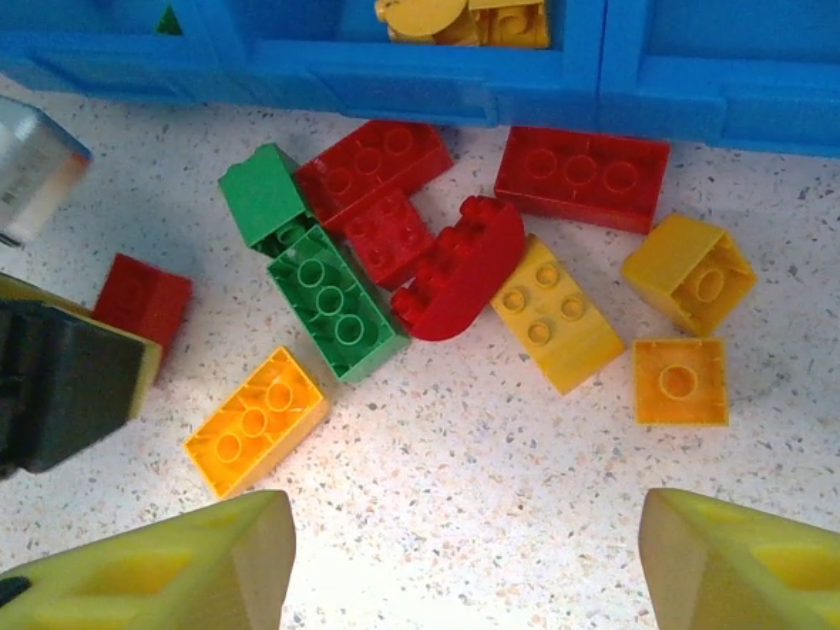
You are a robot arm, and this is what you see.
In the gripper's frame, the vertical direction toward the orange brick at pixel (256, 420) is down.
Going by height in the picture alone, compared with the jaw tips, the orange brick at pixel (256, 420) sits higher.
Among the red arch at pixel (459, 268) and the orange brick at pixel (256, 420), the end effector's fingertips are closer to the red arch.
